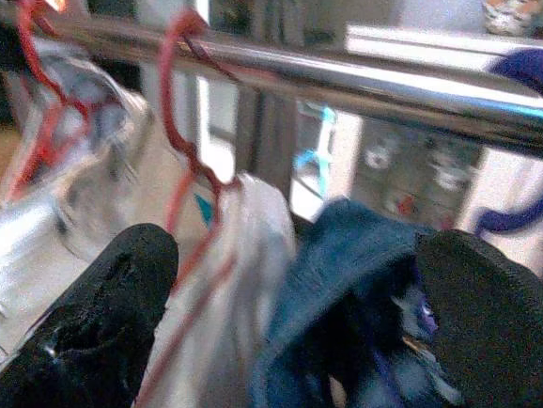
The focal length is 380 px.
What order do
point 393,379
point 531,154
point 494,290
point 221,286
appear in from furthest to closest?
1. point 221,286
2. point 393,379
3. point 531,154
4. point 494,290

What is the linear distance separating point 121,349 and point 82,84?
0.977 ft

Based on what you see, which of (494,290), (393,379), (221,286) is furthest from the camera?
(221,286)

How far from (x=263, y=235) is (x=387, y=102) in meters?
0.20

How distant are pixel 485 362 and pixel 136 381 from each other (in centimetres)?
7.0

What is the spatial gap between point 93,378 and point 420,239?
0.09m

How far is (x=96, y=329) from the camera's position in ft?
0.21

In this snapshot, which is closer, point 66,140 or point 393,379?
point 393,379

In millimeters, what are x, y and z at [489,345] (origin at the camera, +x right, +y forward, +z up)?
(44, 76, -28)

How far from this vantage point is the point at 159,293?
0.09 m

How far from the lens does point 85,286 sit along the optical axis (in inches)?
2.72

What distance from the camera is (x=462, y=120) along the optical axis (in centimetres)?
11.4

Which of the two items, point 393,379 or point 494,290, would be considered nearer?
point 494,290

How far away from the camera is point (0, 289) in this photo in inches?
7.12

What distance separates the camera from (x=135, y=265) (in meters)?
0.08

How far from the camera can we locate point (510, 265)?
0.08 meters

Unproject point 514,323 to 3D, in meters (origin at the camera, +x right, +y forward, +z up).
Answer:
(0.045, 0.070, -0.022)

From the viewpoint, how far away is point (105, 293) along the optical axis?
2.72 inches

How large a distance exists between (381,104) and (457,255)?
0.191 feet

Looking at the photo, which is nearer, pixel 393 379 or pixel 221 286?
pixel 393 379

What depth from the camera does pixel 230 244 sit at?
0.28m

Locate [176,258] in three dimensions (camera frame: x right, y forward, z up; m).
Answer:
(-0.026, 0.103, -0.015)

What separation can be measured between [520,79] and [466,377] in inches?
3.33
